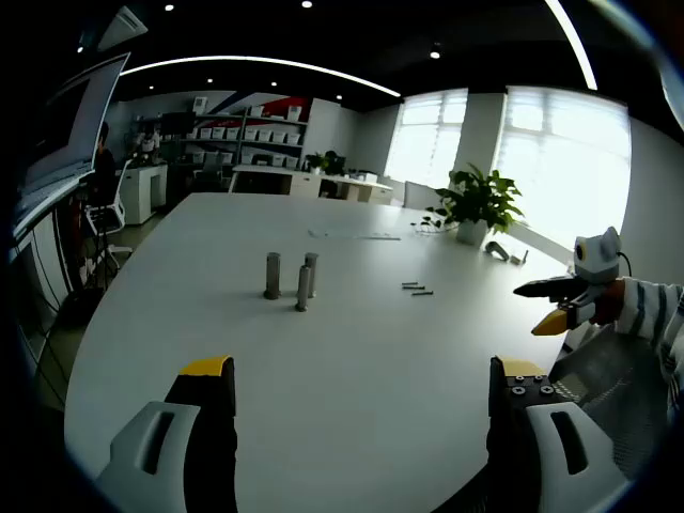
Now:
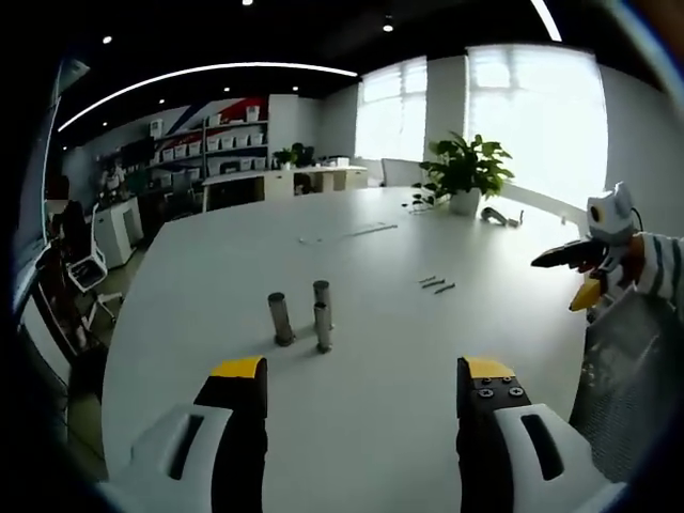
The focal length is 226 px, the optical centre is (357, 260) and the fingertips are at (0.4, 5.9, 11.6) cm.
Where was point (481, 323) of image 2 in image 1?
[449, 329]
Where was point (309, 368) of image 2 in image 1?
[285, 320]
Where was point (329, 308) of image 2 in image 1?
[315, 277]
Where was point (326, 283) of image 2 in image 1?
[315, 255]
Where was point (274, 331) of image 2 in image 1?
[264, 287]
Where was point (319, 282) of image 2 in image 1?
[310, 254]
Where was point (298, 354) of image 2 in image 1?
[279, 306]
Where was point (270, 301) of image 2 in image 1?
[268, 260]
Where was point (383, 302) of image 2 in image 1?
[364, 291]
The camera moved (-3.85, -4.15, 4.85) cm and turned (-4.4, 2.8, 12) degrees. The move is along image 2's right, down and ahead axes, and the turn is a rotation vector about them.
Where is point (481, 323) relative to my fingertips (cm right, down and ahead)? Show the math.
Match in image 1: (449, 329)
Lens distortion: too large to triangulate
Depth by eye ~ 28.7 cm
Right of the camera ~ 18.3 cm
Down from the camera ~ 9.2 cm
From the fingertips = (right, down, depth) - fingertips = (18.3, 9.2, 28.7) - (0.4, 5.9, 11.6) = (17.9, 3.3, 17.1) cm
Between the fingers? no
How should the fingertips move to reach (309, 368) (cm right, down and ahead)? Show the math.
Match in image 1: (285, 320)
Lens distortion: too large to triangulate
Depth by eye ~ 22.1 cm
Right of the camera ~ -5.2 cm
Down from the camera ~ 11.6 cm
From the fingertips = (right, down, depth) - fingertips = (-5.2, 11.6, 22.1) - (0.4, 5.9, 11.6) = (-5.6, 5.7, 10.5) cm
Between the fingers? no
